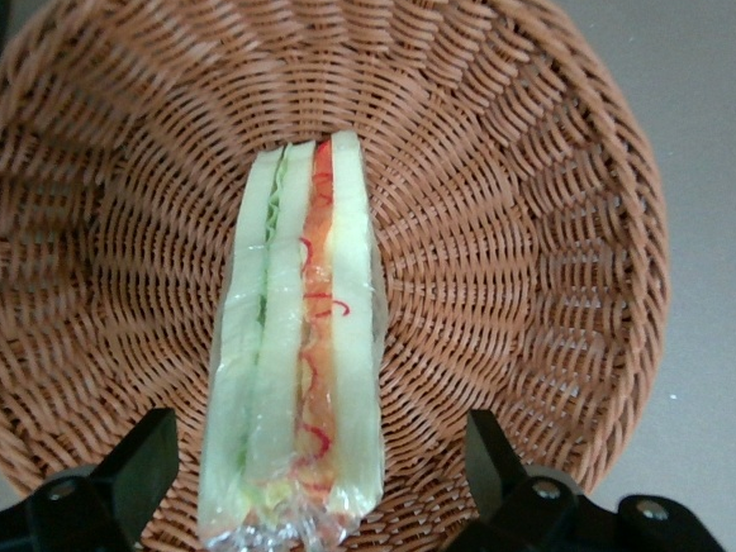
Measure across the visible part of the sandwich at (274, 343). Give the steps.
Real span ≈ 5.5 cm
Endpoints: (213, 343), (383, 344)
Span in the image = √((383 − 213)² + (344 − 343)²) = 170 px
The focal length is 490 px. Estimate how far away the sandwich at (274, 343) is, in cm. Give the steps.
Depth = focal length × real span ÷ span in the image = 490 × 5.5 ÷ 170 = 15.9 cm
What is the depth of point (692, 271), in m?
0.255
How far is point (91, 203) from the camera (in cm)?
23.0
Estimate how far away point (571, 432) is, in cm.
21.1
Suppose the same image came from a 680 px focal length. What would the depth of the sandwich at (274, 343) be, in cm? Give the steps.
Depth = focal length × real span ÷ span in the image = 680 × 5.5 ÷ 170 = 22.0 cm
